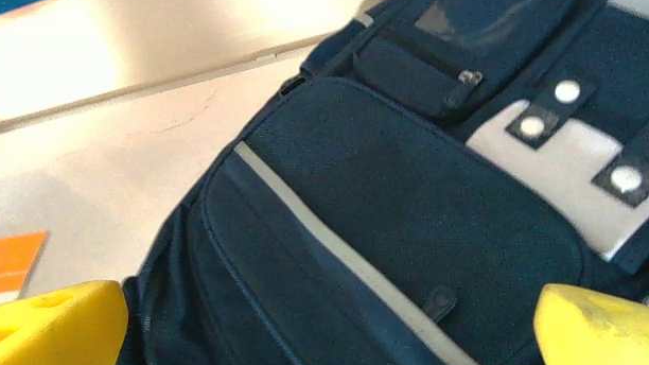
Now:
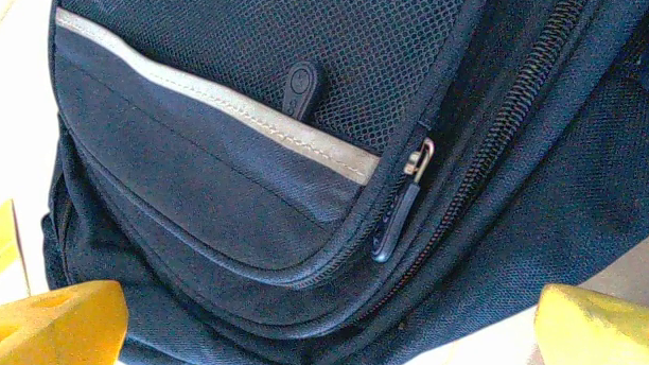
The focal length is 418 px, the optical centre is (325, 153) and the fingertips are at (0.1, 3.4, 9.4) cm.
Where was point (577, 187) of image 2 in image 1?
out of view
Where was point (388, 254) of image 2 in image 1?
out of view
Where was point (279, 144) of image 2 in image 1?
[412, 333]
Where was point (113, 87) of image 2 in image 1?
[266, 218]
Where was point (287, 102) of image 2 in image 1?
[428, 307]
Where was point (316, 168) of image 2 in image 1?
[438, 363]
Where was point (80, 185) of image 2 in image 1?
[182, 270]
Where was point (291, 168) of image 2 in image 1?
[417, 353]
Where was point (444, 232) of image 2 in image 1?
out of view
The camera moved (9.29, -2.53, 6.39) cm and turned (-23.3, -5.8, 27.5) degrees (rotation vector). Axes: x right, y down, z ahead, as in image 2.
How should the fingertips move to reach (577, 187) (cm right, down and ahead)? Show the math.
Same point in image 1: out of view, so can't triangulate
Estimated depth ~ 12.9 cm
Right of the camera = (x - centre x) * depth / focal length = (577 - 325) * 12.9 / 418 = 7.8 cm
Down from the camera = (y - centre y) * depth / focal length = (187 - 153) * 12.9 / 418 = 1.0 cm
From the fingertips = (right, down, depth) - fingertips = (7.8, 1.0, 12.9) - (0.1, 3.4, 9.4) = (7.7, -2.4, 3.5) cm
Between the fingers? no
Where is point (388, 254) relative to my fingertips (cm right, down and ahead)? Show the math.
Same point in image 1: out of view, so can't triangulate
Estimated depth ~ 13.3 cm
Right of the camera = (x - centre x) * depth / focal length = (388 - 325) * 13.3 / 418 = 2.0 cm
Down from the camera = (y - centre y) * depth / focal length = (254 - 153) * 13.3 / 418 = 3.2 cm
From the fingertips = (right, down, depth) - fingertips = (2.0, 3.2, 13.3) - (0.1, 3.4, 9.4) = (1.9, -0.2, 3.9) cm
Between the fingers? no
